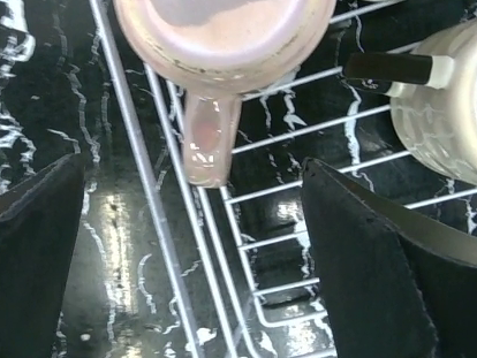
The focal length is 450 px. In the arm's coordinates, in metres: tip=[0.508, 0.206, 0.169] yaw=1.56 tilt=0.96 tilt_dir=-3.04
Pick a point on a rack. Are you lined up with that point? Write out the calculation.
Rack: at (240, 297)
Going straight down, the gripper lands at: (206, 165)
Offset right in the image ~ 0.006 m
Offset up in the image ~ -0.091 m
Image right, in the arm's axes = (cos(yaw), sin(yaw)) = (cos(1.56), sin(1.56)) = (0.011, 1.000)
Image up, in the arm's axes = (-sin(yaw), cos(yaw)) = (-1.000, 0.011)
Move = offset right * image right + offset up * image up = 0.006 * (0.011, 1.000) + (-0.091) * (-1.000, 0.011) = (0.091, 0.005) m
Target = tip + move = (0.508, 0.206) + (0.091, 0.005) = (0.599, 0.211) m
Distance to move = sqrt(0.091**2 + 0.005**2) = 0.091 m
Lined up (within 0.02 m)? 0.091 >= 0.02, so no
